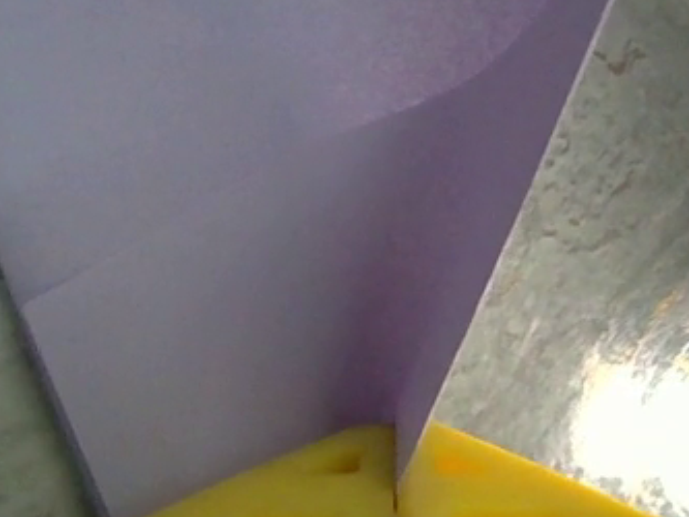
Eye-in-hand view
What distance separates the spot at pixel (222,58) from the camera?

It's about 8.5 cm away.

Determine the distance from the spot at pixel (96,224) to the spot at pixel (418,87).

About 4.8 cm.

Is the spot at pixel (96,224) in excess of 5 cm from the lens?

Yes.

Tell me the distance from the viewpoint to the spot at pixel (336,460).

Looks like 8.3 cm.

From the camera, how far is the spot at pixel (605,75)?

Roughly 13.4 cm from the viewpoint.

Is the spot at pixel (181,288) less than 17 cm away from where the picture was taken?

Yes.

